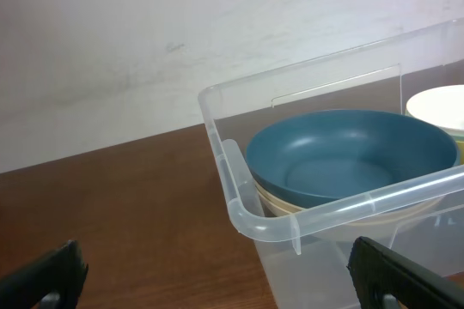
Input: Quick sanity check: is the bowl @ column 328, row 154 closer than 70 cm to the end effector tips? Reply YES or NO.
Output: YES
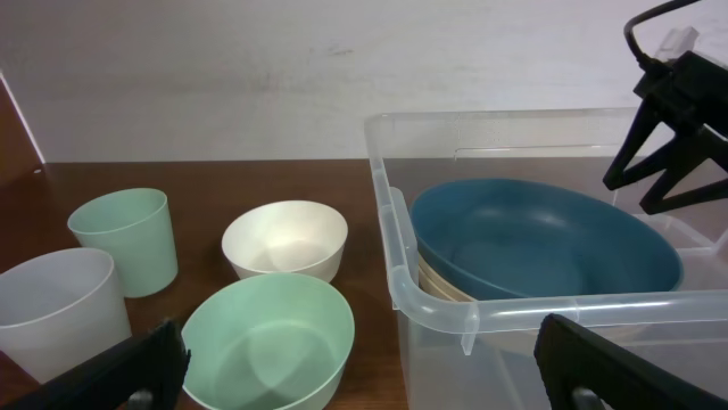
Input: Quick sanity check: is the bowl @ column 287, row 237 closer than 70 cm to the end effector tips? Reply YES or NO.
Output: YES
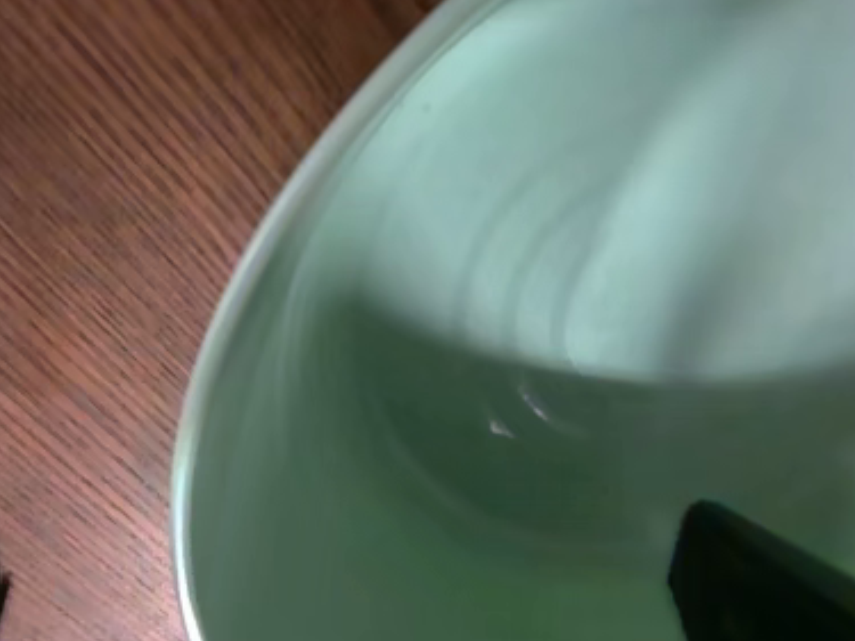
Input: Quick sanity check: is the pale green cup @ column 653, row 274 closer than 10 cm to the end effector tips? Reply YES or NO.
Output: YES
